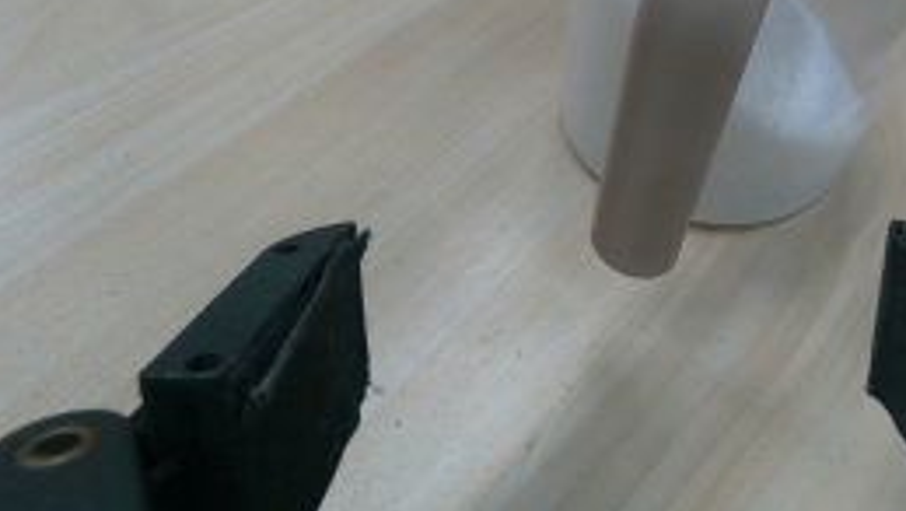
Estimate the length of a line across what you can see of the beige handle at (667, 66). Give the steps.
True size ≈ 1.8 cm
Edges: (630, 51), (733, 93)
Size in the image = √((733 - 630)² + (93 - 51)²) = 111 px
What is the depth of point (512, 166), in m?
0.20
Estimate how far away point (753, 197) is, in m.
0.18
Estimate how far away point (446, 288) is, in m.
0.17
